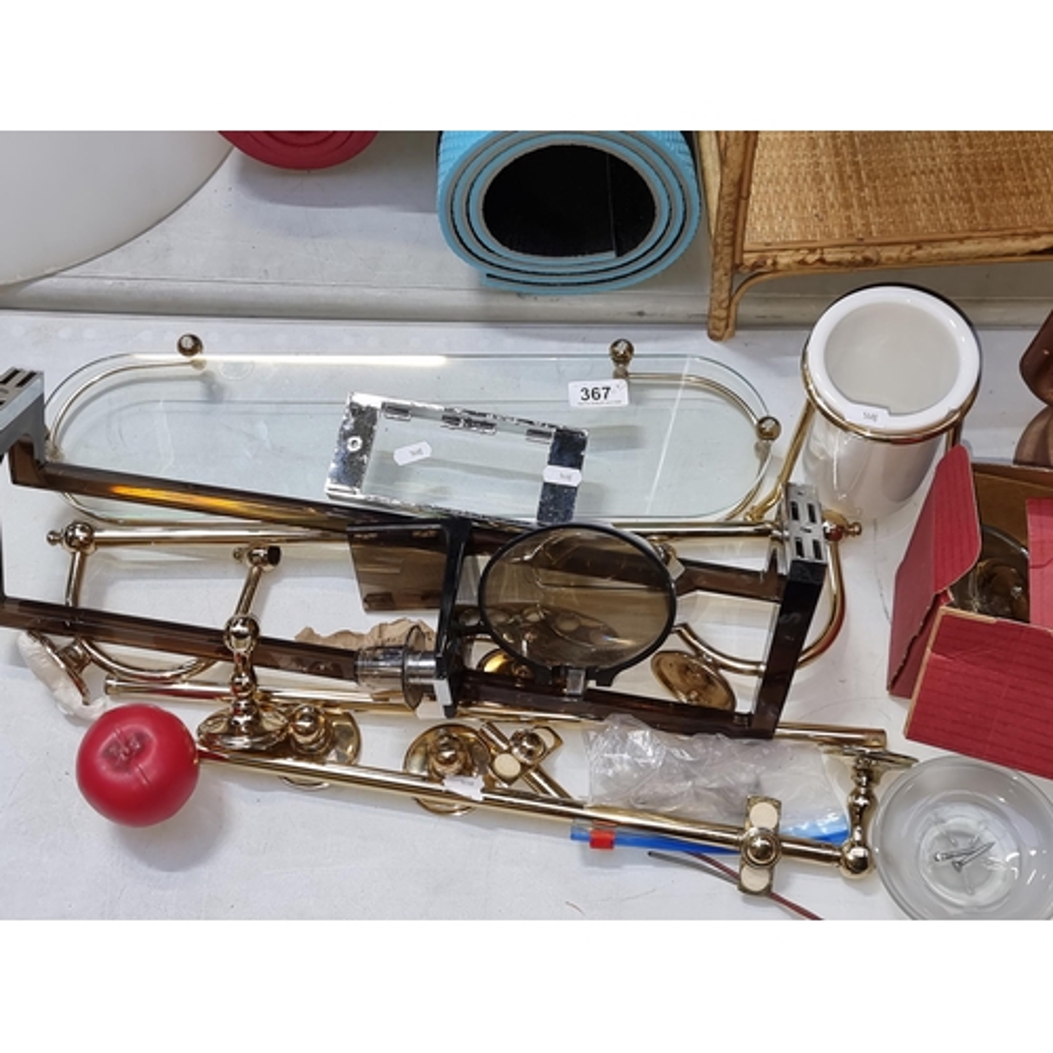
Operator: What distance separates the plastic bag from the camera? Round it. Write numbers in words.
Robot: four feet
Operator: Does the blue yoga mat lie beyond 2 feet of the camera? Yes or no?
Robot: yes
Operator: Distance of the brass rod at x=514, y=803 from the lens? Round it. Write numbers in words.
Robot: four feet
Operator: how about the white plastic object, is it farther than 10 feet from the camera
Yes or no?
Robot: no
